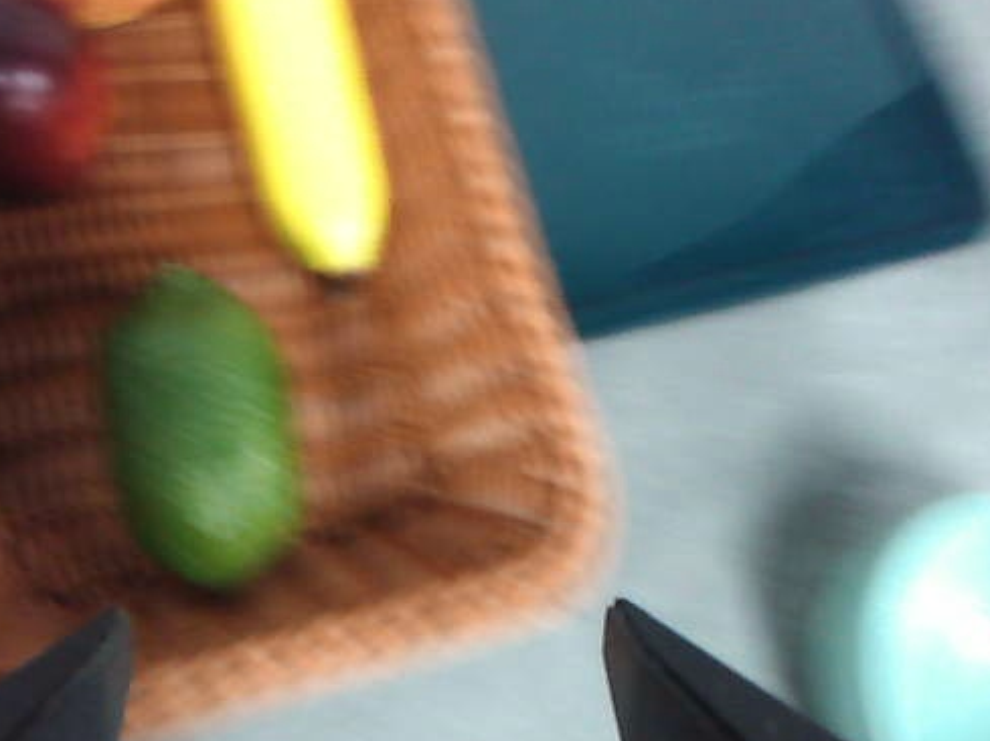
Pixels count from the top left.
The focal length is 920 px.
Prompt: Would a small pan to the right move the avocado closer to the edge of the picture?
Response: yes

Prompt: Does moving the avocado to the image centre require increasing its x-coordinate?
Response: yes

